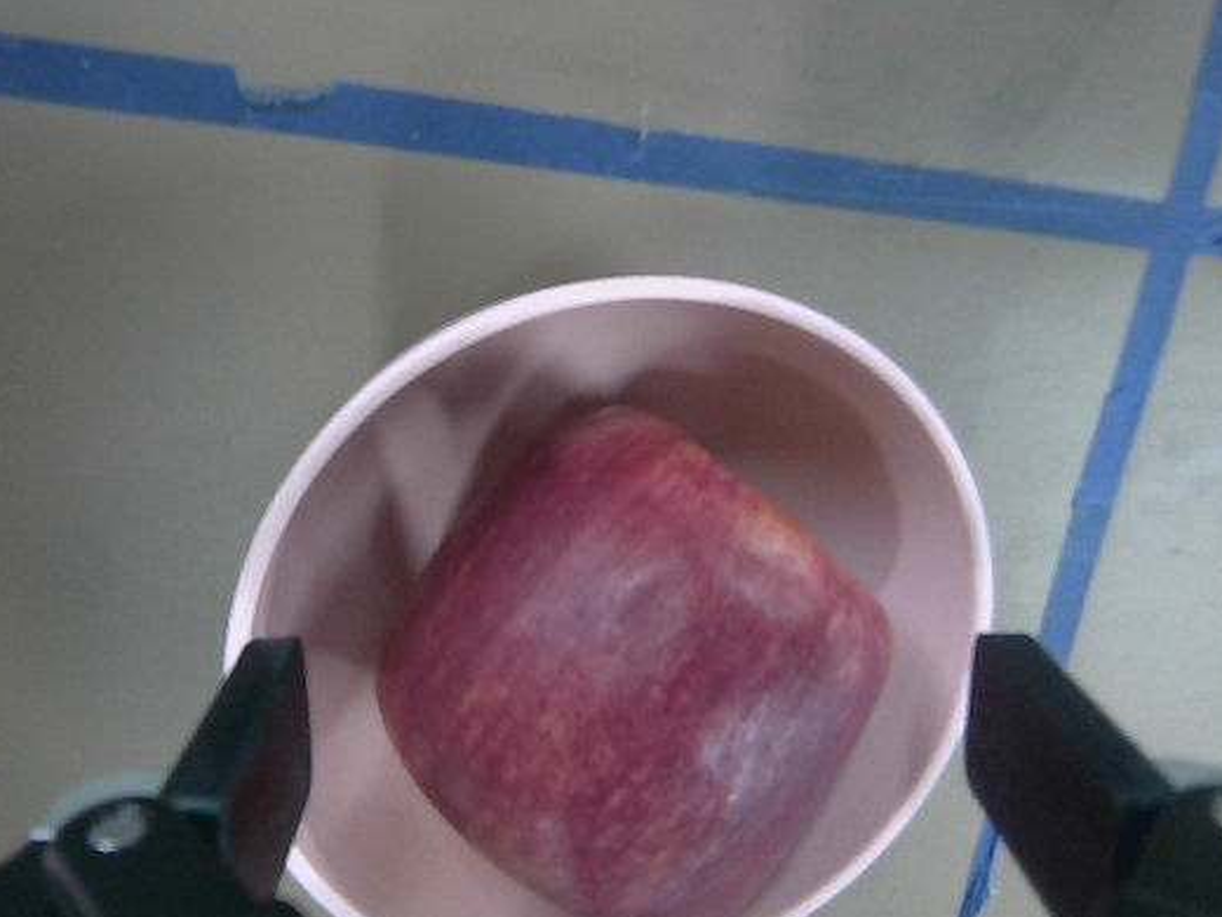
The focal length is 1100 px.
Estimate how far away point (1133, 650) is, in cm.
25.4
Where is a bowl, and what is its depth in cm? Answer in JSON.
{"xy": [767, 382], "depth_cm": 19.1}
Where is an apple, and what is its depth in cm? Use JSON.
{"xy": [633, 671], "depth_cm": 16.1}
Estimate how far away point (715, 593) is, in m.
0.163
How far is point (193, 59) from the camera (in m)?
0.181
